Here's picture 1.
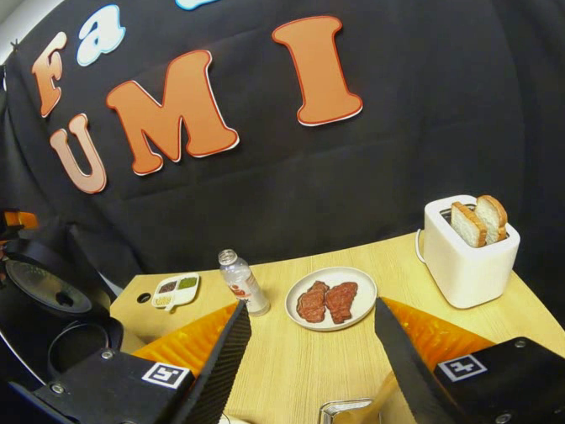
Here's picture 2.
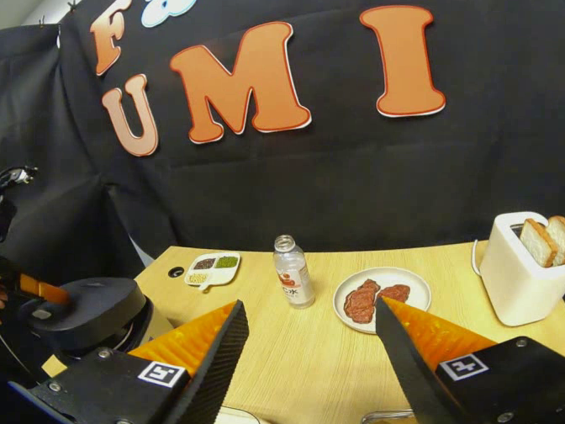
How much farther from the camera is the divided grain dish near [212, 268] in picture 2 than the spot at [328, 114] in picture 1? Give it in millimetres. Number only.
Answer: 140
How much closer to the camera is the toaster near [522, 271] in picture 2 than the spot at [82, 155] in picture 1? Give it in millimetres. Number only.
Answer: 446
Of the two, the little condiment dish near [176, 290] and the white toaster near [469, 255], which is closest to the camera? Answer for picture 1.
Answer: white toaster
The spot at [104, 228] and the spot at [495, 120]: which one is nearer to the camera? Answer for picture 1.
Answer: spot at [495, 120]
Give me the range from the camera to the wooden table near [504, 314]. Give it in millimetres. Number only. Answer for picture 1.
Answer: 329
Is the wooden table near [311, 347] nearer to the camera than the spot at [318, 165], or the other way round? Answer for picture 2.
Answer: wooden table near [311, 347]
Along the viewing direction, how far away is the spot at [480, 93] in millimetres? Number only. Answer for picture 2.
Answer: 432
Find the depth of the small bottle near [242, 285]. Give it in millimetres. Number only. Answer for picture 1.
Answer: 525
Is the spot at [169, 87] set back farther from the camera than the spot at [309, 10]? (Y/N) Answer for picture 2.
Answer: Y.
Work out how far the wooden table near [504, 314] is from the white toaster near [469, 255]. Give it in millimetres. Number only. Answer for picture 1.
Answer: 183
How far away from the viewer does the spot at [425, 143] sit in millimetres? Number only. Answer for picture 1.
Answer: 602
